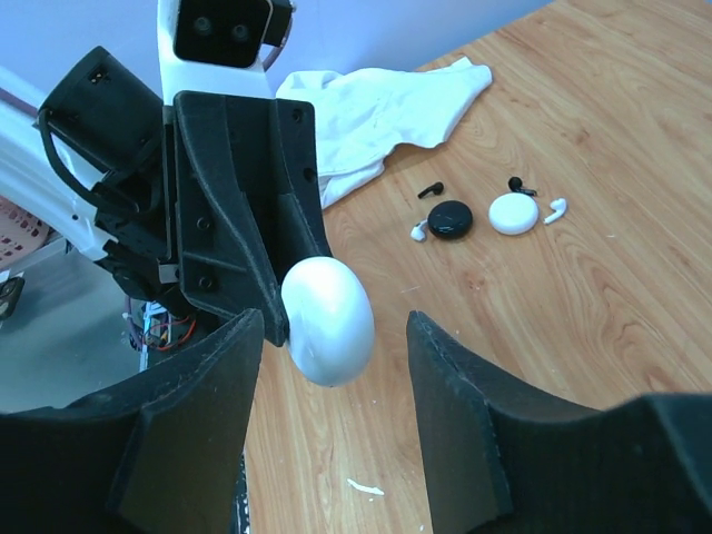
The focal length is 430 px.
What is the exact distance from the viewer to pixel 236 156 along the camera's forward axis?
21.0cm

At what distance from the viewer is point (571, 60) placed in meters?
0.576

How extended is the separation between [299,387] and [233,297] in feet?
0.858

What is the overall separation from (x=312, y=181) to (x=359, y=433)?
263 millimetres

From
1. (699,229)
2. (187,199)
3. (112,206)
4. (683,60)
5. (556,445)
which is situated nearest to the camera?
(556,445)

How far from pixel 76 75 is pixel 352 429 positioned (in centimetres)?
33.7

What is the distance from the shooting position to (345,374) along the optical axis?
151mm

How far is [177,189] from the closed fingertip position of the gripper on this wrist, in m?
0.108

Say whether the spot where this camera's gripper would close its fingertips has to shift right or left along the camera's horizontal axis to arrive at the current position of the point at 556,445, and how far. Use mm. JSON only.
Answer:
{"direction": "right", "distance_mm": 29}

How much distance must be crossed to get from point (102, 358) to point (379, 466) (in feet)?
1.315

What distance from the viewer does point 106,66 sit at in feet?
0.792

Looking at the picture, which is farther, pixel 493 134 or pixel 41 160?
pixel 493 134

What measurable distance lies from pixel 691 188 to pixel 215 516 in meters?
0.495

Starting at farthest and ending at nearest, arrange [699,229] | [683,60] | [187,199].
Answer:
[683,60]
[699,229]
[187,199]

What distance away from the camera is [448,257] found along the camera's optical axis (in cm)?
46.6

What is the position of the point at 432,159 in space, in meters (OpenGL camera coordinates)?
(0.103, 0.135, -0.560)

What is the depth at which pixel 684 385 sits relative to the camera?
1.066 ft

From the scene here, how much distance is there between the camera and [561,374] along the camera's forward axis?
36.0 cm

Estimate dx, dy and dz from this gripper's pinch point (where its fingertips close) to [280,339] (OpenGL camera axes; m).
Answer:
(-0.021, -0.009, -0.016)

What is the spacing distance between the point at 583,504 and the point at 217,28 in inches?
8.95

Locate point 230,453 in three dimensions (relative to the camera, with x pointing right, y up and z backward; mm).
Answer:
(-32, -49, -112)

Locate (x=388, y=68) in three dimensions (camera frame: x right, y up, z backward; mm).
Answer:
(60, 327, -718)

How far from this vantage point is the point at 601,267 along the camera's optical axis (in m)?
0.400

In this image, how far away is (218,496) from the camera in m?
0.102

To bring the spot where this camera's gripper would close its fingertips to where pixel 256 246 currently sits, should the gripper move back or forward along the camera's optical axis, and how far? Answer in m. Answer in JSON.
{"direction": "forward", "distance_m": 0.029}

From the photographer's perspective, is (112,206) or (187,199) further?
(112,206)

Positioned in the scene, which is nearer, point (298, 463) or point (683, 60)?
point (298, 463)
